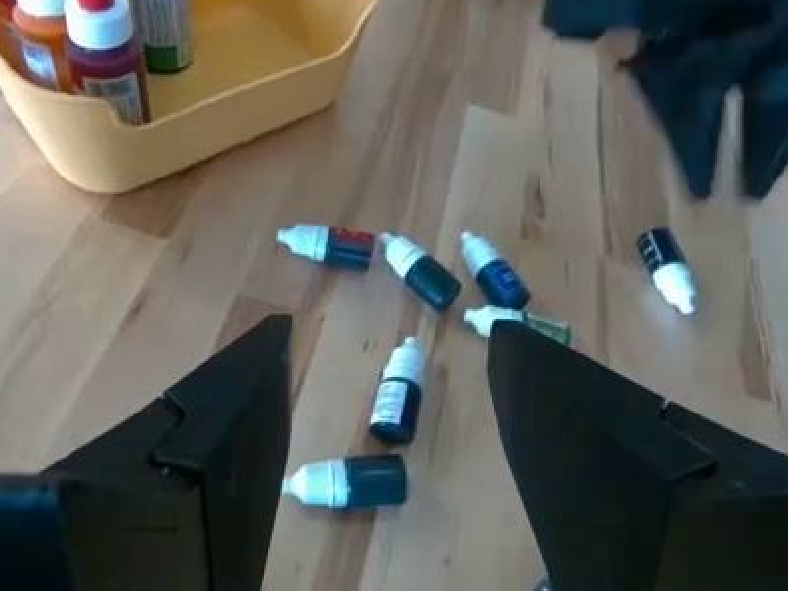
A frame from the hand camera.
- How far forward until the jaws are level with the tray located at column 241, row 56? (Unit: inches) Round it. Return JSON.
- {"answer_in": 14}
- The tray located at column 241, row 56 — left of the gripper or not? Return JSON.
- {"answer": true}
